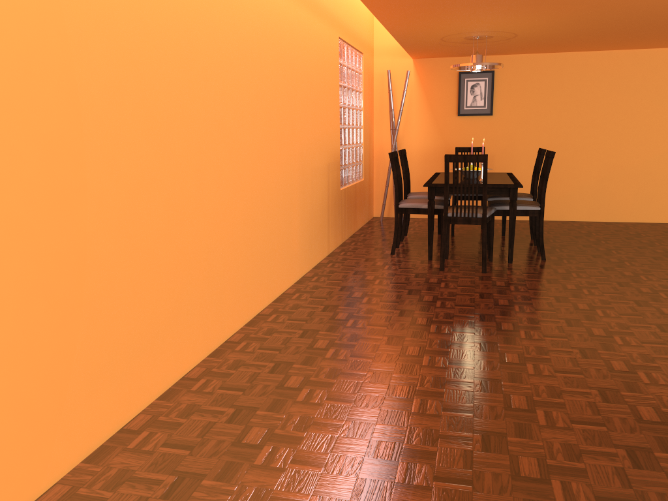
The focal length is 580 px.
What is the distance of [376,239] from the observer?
5.26 meters

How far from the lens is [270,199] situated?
3249 millimetres

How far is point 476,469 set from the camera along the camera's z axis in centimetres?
166

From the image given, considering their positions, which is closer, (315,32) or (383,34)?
(315,32)

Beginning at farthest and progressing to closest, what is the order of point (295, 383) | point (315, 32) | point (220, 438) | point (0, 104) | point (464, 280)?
point (315, 32)
point (464, 280)
point (295, 383)
point (220, 438)
point (0, 104)

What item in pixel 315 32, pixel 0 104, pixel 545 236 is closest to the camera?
pixel 0 104

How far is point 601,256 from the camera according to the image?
14.4 ft

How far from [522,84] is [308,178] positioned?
10.4 feet

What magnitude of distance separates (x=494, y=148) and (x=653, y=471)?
491 cm

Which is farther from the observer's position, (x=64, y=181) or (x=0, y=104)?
(x=64, y=181)

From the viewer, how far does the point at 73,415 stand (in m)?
1.68

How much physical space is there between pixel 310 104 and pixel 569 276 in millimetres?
2081

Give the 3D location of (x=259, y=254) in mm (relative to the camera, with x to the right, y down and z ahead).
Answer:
(-399, 23, 3119)

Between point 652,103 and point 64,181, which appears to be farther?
point 652,103

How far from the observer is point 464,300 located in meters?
3.31

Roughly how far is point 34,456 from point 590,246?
4.42 metres

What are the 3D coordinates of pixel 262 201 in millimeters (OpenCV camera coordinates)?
(-386, -266, 3129)

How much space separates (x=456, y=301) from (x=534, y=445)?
1555 mm

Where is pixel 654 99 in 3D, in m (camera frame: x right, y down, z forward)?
(3.17, -1.49, 5.73)

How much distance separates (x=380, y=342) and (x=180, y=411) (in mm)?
995

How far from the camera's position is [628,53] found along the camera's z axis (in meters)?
5.70

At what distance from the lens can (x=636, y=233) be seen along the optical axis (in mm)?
5336

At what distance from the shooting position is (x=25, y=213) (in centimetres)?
148
